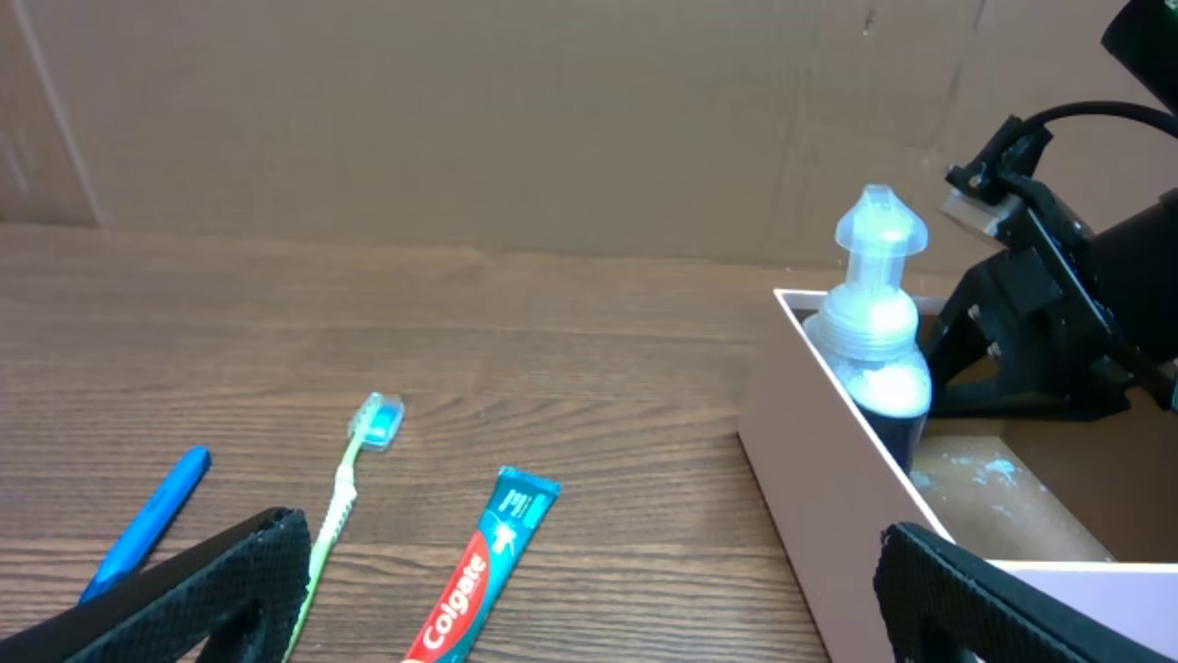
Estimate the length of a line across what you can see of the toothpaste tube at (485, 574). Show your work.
Actual size ≈ 2.3 cm
Endpoints: (460, 561), (506, 585)
Apparent size = √((506 - 460)² + (585 - 561)²) = 52 px
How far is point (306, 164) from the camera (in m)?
0.561
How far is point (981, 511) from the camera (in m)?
0.342
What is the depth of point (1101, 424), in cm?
32.6
